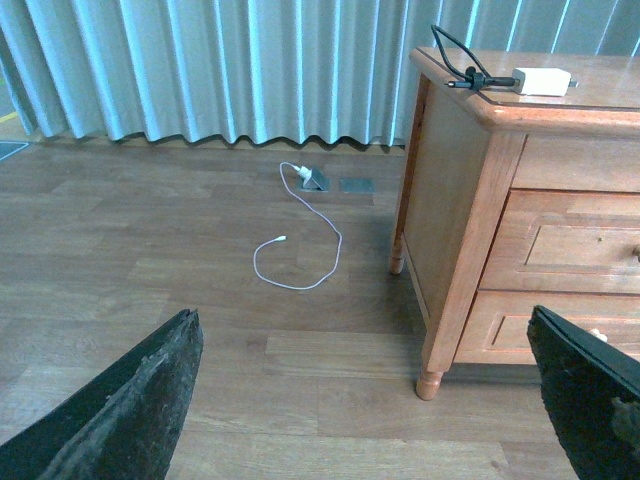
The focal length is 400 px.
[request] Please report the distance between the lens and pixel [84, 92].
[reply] 159.5 centimetres
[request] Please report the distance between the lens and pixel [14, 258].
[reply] 102.5 centimetres
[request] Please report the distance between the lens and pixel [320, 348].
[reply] 80.0 centimetres
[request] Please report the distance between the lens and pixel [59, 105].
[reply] 164.7 centimetres
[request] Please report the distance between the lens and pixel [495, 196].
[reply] 45.7 centimetres
